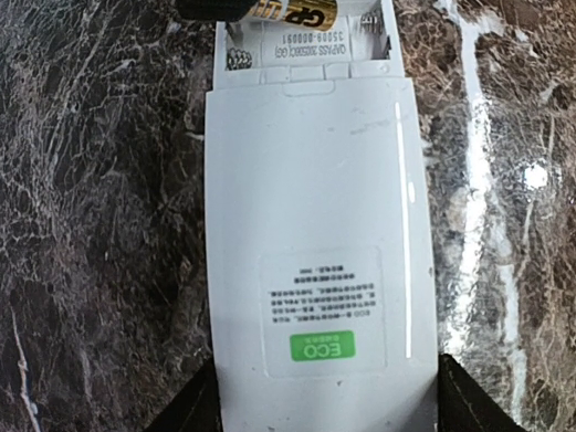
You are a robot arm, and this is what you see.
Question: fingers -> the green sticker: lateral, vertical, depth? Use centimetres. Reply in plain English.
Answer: 0.4 centimetres to the left, 1.8 centimetres up and 0.4 centimetres back in the gripper frame.

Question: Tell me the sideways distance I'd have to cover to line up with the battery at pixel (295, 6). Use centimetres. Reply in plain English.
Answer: Estimate: 0.9 centimetres to the left.

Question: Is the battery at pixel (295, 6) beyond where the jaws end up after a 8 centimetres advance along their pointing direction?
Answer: Nope.

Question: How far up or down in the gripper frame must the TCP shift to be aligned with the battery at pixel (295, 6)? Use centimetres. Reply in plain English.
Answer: Go 9.0 centimetres up.

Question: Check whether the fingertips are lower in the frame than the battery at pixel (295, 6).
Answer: Yep.

